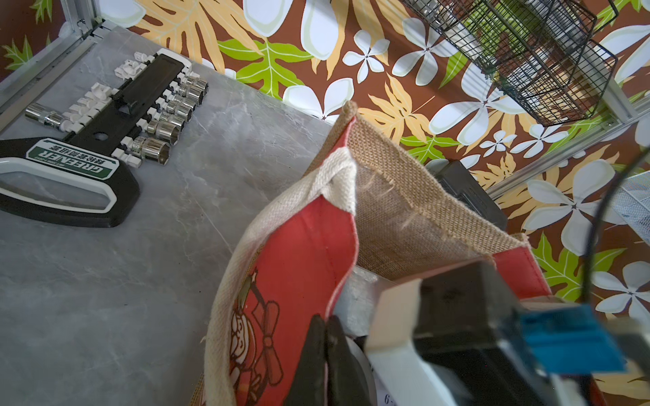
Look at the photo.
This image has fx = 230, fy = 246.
### Range to pixel (x=70, y=184)?
1. 3.9 inches
2. 2.5 inches
3. 6.2 inches
4. 9.8 inches
4. 9.8 inches

### which is deeper pixel (x=60, y=59) or pixel (x=109, y=127)
1. pixel (x=109, y=127)
2. pixel (x=60, y=59)
2. pixel (x=60, y=59)

### quick check: pixel (x=286, y=116) or pixel (x=88, y=101) closer to cam?
1. pixel (x=88, y=101)
2. pixel (x=286, y=116)
1. pixel (x=88, y=101)

